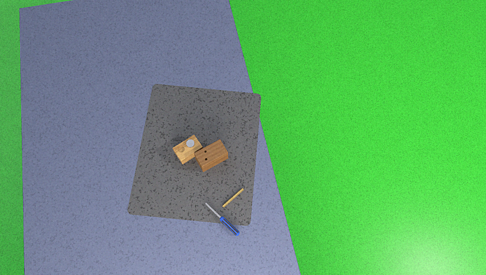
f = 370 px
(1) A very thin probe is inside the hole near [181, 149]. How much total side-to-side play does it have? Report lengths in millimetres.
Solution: 21 mm
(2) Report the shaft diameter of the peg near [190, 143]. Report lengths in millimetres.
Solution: 24 mm
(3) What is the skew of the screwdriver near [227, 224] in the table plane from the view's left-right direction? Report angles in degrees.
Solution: 43 deg
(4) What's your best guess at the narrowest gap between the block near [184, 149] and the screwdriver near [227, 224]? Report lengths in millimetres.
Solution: 140 mm
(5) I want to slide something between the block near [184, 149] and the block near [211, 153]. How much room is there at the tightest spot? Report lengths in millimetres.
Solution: 9 mm
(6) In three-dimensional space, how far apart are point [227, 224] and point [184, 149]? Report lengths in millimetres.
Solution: 254 mm
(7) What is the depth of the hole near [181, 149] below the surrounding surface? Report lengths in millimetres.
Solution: 5 mm
